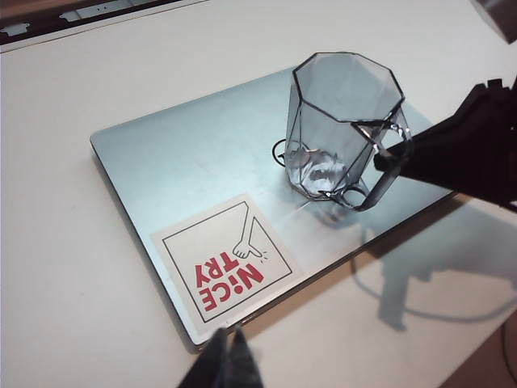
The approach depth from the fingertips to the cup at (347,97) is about 23.6 cm.
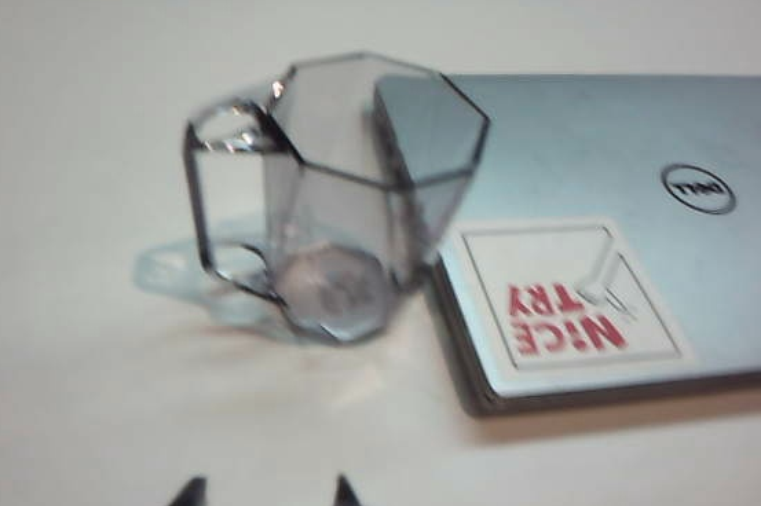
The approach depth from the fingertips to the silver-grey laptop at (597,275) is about 18.7 cm.
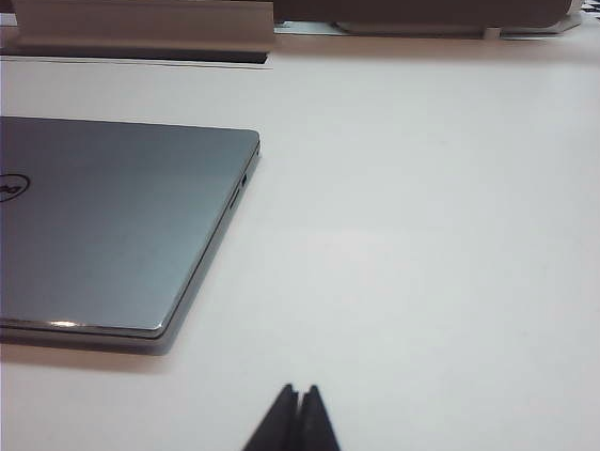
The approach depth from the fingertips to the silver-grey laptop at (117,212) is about 21.2 cm.
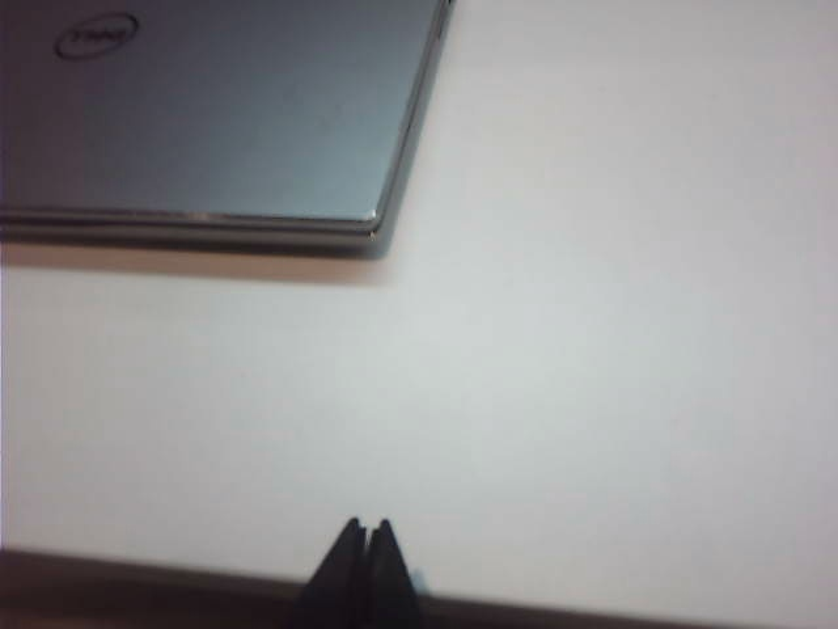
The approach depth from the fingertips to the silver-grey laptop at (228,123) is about 16.9 cm.
